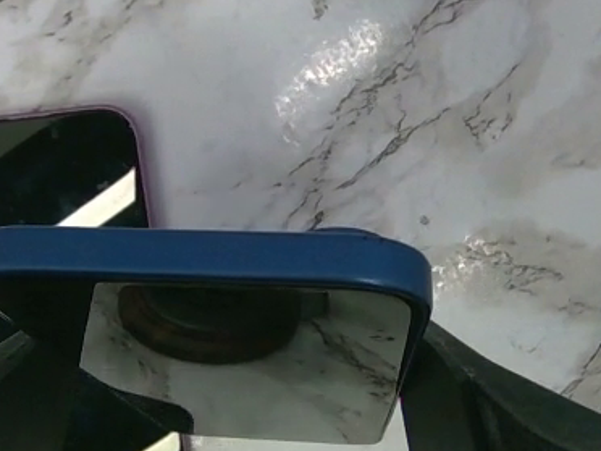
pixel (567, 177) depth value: 0.240 meters
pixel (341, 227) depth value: 0.234 meters
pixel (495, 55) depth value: 0.229 meters
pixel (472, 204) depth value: 0.238 meters
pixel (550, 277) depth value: 0.247 meters
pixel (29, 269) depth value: 0.090 meters
